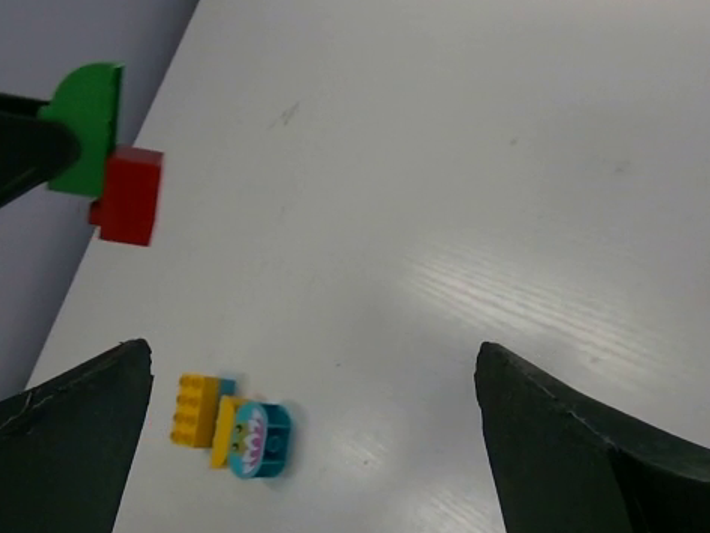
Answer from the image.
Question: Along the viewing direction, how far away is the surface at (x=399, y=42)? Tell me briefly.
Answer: Around 0.545 metres.

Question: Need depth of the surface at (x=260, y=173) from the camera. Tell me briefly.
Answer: Looks like 0.603 metres.

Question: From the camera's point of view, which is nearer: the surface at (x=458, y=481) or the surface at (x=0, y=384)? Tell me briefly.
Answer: It's the surface at (x=458, y=481).

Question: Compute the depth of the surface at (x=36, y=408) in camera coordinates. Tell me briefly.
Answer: About 0.095 metres from the camera.

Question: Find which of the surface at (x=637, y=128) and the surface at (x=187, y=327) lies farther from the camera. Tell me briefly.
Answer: The surface at (x=187, y=327) is more distant.

